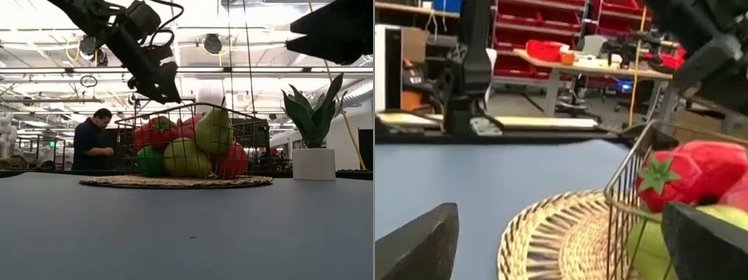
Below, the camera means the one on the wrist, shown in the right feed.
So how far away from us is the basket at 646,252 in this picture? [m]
0.324 m
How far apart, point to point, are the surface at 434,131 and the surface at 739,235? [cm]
60.8 cm
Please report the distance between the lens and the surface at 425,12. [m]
3.576 m
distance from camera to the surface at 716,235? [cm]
8.3 cm
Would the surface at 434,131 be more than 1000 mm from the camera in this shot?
No
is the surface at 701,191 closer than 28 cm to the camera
No
